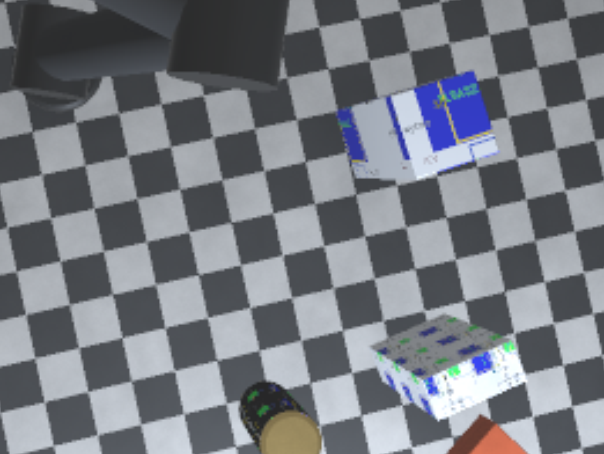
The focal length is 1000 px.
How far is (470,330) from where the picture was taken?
3.087ft

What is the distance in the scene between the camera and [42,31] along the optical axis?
0.789m

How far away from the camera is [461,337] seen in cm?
93.1

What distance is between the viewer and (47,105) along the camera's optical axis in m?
0.907

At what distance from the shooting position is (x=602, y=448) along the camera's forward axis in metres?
1.070

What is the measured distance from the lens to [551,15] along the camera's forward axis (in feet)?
3.408

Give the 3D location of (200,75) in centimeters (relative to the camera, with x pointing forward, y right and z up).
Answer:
(55.1, -5.6, 8.4)

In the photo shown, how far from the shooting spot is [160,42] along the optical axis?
59.5 centimetres

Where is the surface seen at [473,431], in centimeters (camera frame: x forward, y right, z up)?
(102.6, 16.4, -19.7)

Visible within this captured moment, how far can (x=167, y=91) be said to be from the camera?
3.158ft

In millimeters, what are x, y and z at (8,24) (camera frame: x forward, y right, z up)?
(928, -281, 193)

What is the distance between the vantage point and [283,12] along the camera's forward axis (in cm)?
55.6
